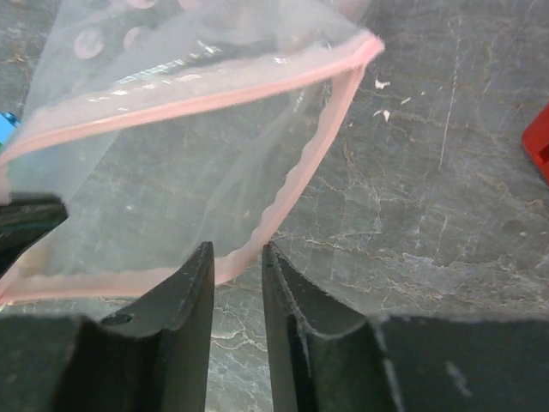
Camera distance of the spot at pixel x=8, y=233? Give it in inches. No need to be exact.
It's roughly 6 inches from the lens.
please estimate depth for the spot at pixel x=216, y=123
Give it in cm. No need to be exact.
Looks like 31 centimetres.
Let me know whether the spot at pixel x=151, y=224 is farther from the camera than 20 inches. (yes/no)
No.
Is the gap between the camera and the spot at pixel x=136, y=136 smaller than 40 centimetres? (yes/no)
Yes.
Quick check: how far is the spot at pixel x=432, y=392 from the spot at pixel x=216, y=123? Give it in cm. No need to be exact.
Best guess: 30 centimetres.
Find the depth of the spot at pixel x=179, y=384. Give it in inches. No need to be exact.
About 3 inches from the camera.
